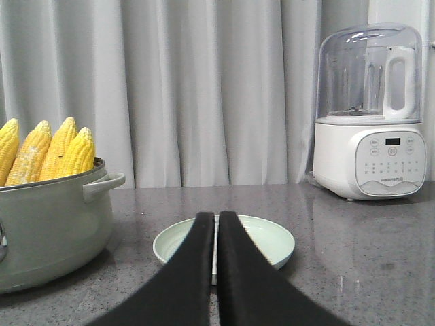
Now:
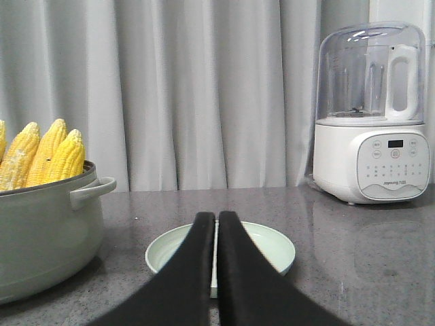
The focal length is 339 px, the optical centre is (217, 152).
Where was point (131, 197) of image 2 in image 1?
[137, 194]
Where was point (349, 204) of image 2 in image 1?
[348, 200]
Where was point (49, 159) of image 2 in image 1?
[61, 155]
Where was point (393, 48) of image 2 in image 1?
[390, 49]
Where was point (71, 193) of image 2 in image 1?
[83, 186]
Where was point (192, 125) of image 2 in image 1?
[195, 124]
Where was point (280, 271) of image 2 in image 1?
[279, 262]
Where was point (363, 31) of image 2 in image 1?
[362, 32]
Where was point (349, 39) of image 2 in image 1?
[347, 40]
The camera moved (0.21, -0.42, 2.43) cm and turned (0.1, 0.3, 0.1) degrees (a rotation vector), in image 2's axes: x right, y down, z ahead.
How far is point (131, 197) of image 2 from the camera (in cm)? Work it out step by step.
Match in image 1: (137, 194)
Lens distortion: small
With the camera's turn undone = (137, 194) rotated by (-0.1, -0.3, -0.1) degrees = (135, 195)
Disparity in x = 135 - 131 = 4 px, too small to triangulate
Estimated depth ≈ 82.1 cm
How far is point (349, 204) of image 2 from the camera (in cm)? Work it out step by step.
Match in image 1: (348, 200)
Lens distortion: small
With the camera's turn undone = (348, 200) rotated by (-0.1, -0.3, -0.1) degrees = (346, 200)
Disparity in y = 200 - 204 = -4 px, too small to triangulate
Estimated depth ≈ 71.9 cm
